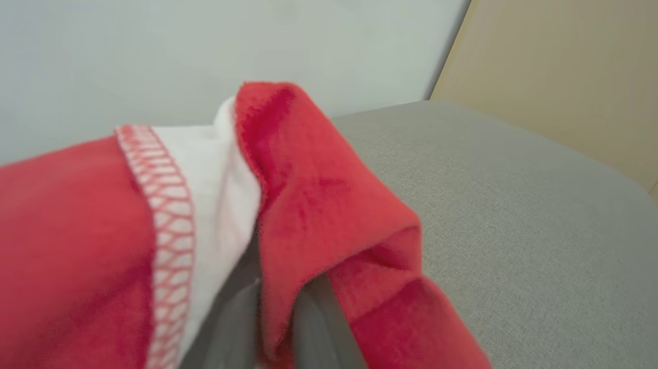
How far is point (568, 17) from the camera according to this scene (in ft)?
2.237

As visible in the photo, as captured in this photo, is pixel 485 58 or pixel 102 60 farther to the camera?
pixel 485 58

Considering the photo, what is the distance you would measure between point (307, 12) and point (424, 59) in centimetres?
36.4

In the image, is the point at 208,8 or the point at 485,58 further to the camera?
the point at 485,58

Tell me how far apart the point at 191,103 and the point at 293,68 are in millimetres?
176

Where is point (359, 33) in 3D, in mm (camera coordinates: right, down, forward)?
(54, -264, 635)

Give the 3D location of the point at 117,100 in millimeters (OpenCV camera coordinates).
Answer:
(-261, -107, 416)

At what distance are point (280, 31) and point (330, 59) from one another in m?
0.122

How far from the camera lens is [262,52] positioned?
1.711 ft

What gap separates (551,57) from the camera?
711mm

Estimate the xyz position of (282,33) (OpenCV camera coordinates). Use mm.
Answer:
(-68, -225, 526)

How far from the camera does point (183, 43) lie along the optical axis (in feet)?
1.429

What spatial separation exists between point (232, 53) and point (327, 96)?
0.217 m

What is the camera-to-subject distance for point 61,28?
0.339 m

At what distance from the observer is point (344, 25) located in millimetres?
601

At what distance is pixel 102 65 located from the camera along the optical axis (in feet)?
1.262

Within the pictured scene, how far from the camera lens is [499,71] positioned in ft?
2.522

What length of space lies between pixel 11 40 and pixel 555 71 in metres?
0.840

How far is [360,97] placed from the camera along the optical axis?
0.726 m

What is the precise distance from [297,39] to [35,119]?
1.214 feet
